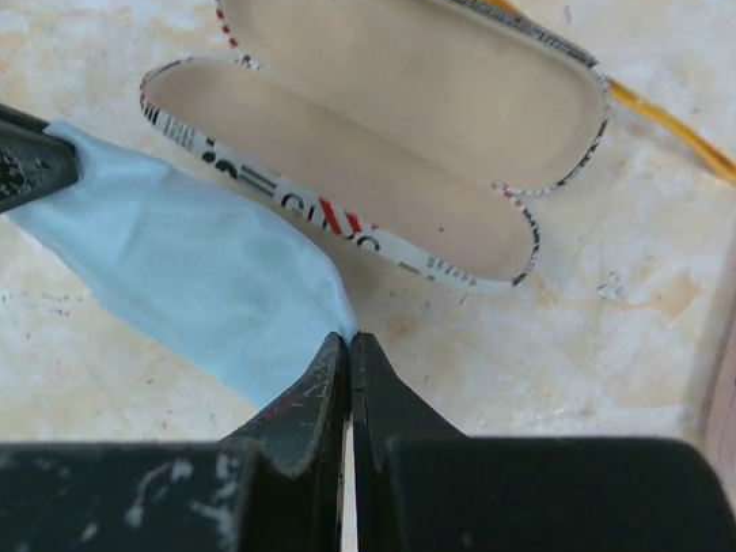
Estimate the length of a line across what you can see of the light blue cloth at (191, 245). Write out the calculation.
Actual span ~ 5.0 cm
Edge pixels: (139, 328), (226, 190)
Span in the image = sqrt((226 - 139)**2 + (328 - 190)**2) = 163 px
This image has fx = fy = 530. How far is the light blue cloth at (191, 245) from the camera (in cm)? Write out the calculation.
Distance from the camera = focal length * actual span / span in the image = 530 * 5.0 / 163 = 16.3 cm
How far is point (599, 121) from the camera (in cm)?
18.3
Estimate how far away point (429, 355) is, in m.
0.22
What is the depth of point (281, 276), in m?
0.15
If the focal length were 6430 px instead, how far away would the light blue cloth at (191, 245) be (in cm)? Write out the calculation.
Distance from the camera = focal length * actual span / span in the image = 6430 * 5.0 / 163 = 197.2 cm
